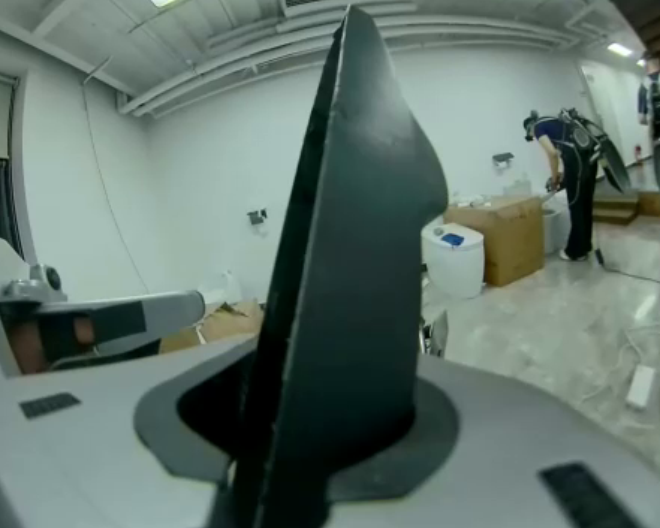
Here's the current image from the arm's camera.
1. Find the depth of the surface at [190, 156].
1.94 meters
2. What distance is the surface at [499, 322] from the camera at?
1.35 meters
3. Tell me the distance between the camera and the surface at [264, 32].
1.28 meters
